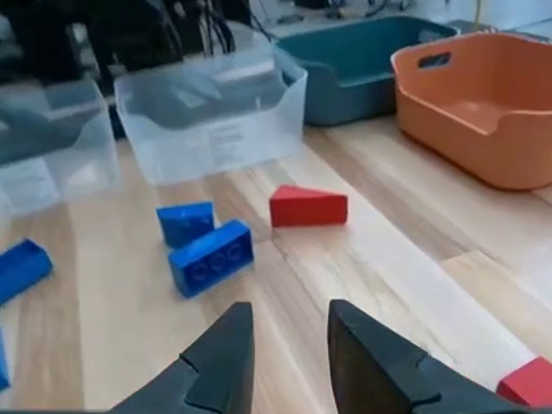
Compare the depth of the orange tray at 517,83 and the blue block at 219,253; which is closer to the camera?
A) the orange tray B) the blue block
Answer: B) the blue block
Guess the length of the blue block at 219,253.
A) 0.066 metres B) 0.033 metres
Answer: A) 0.066 metres
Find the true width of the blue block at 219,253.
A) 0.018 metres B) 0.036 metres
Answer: B) 0.036 metres
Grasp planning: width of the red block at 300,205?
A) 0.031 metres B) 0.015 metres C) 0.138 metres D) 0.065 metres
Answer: A) 0.031 metres
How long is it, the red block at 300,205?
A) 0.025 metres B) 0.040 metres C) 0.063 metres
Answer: C) 0.063 metres
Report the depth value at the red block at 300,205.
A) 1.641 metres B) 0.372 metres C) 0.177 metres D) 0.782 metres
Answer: B) 0.372 metres
